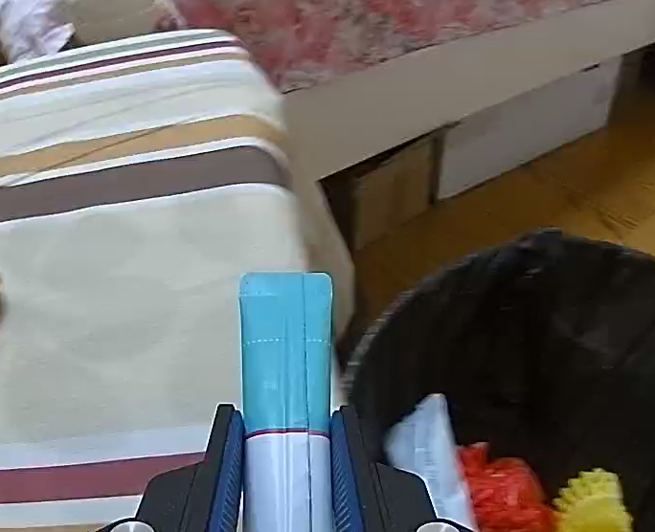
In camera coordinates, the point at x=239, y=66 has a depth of 34cm.
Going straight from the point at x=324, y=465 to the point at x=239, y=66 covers 29cm.
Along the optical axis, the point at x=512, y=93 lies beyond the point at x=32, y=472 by 91cm.
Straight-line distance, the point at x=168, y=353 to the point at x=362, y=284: 88cm.
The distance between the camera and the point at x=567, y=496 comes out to 32cm.
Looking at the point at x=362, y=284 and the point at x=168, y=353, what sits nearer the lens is the point at x=168, y=353.
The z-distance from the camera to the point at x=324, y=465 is 11cm.
